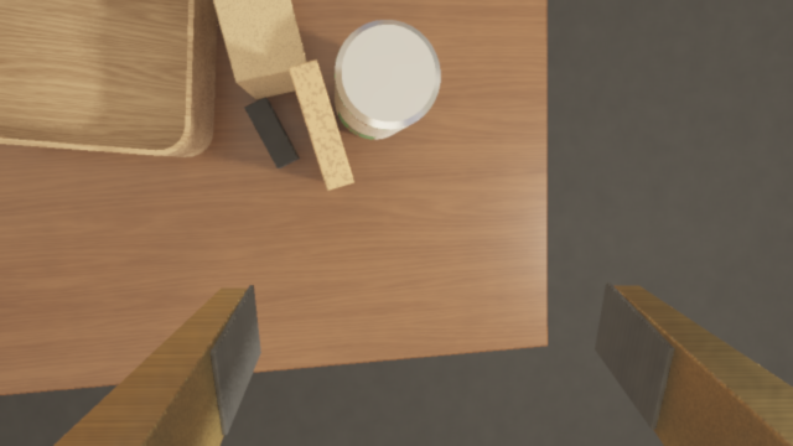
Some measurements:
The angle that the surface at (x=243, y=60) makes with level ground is 0 deg.
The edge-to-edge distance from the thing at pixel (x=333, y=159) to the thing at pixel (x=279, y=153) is 1.7 centimeters.
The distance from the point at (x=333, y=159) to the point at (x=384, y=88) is 5.4 centimeters.
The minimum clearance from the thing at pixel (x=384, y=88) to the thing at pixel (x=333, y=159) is 0.7 centimeters.
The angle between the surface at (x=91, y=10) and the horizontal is 0 deg.
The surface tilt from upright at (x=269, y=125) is 90 deg.
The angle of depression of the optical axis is 80 deg.
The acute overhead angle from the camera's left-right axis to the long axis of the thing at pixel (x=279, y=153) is 63 deg.
